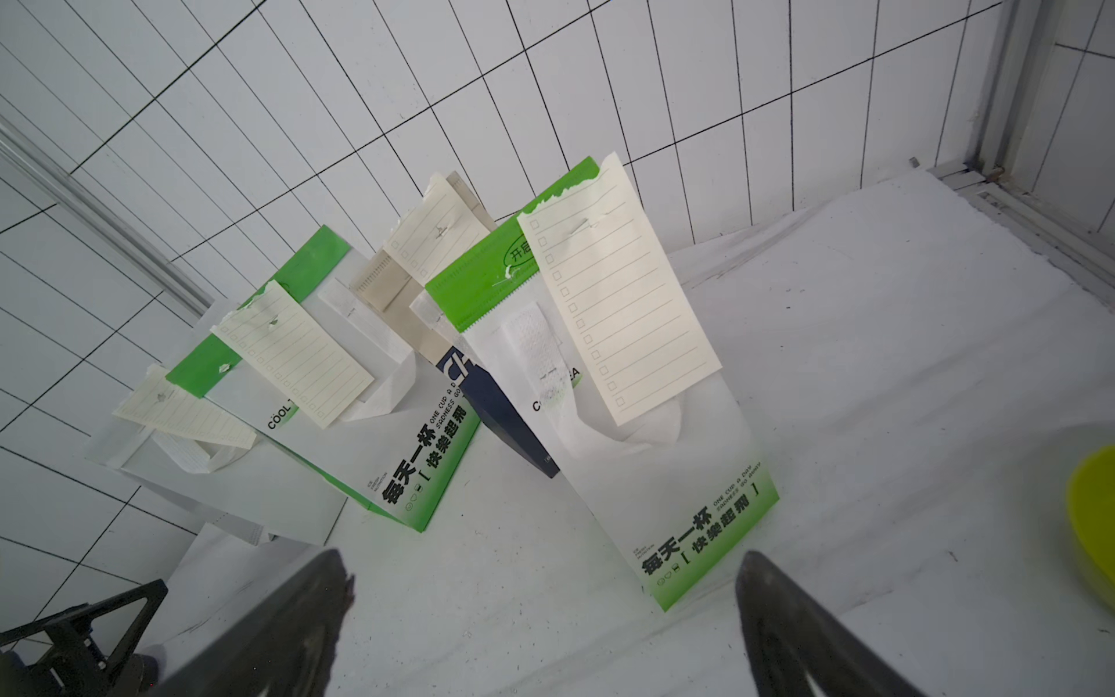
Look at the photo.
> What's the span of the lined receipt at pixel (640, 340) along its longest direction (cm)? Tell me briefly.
Roughly 13.0cm at its longest.
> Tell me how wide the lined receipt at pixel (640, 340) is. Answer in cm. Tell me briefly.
About 7.0cm across.
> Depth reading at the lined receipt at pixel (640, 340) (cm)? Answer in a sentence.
It's roughly 23.7cm from the lens.
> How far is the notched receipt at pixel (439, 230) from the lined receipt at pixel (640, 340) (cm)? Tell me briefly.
~18.0cm
